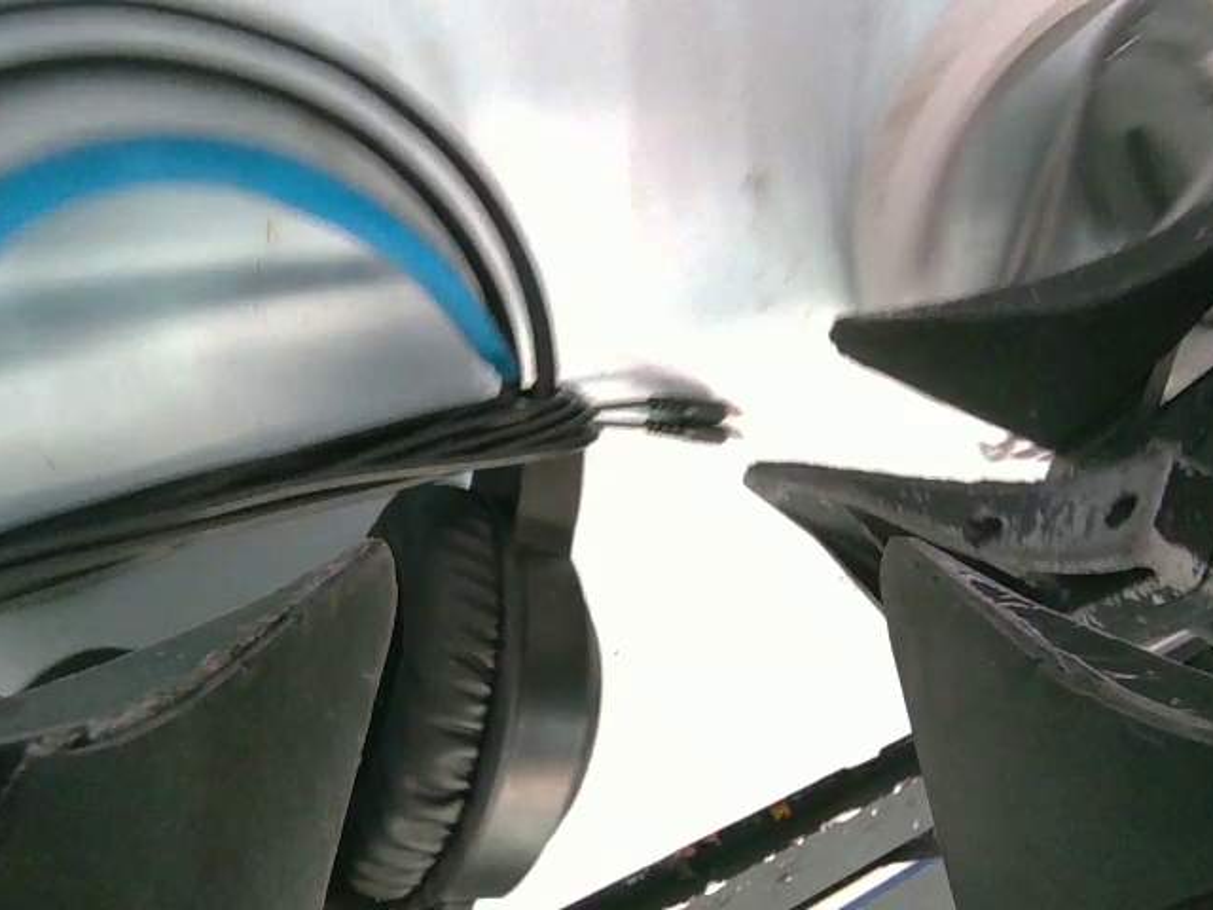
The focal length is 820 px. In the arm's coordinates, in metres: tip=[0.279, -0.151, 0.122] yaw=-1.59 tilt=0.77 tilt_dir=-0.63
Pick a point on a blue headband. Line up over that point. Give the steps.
Blue headband: pixel (127, 181)
Going straight down, the gripper lands at: (519, 467)
Gap right in the picture ≈ -0.076 m
Gap up in the picture ≈ 0.068 m
Picture right, in the arm's axes = (cos(yaw), sin(yaw)) = (cos(-1.59), sin(-1.59)) = (-0.019, -1.000)
Picture up, in the arm's axes = (-sin(yaw), cos(yaw)) = (1.000, -0.019)
Move = gap right · picture right + gap up · picture up = -0.076 · (-0.019, -1.000) + 0.068 · (1.000, -0.019) = (0.069, 0.075) m
Target = tip + move = (0.279, -0.151) + (0.069, 0.075) = (0.348, -0.076) m
Distance to move = √(0.069² + 0.075²) = 0.102 m
Lined up already (within 0.02 m)? 0.102 ≥ 0.02, so no
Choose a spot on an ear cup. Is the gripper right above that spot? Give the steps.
Ear cup: pixel (499, 702)
Going straight down, the gripper lands at: (519, 467)
Gap right in the picture ≈ -0.019 m
Gap up in the picture ≈ -0.041 m
Picture right, in the arm's axes = (cos(yaw), sin(yaw)) = (cos(-1.59), sin(-1.59)) = (-0.019, -1.000)
Picture up, in the arm's axes = (-sin(yaw), cos(yaw)) = (1.000, -0.019)
Move = gap right · picture right + gap up · picture up = -0.019 · (-0.019, -1.000) + (-0.041) · (1.000, -0.019) = (-0.041, 0.020) m
Target = tip + move = (0.279, -0.151) + (-0.041, 0.020) = (0.238, -0.131) m
Distance to move = √((-0.041)² + 0.020²) = 0.046 m
Lined up (within 0.02 m)? 0.046 ≥ 0.02, so no
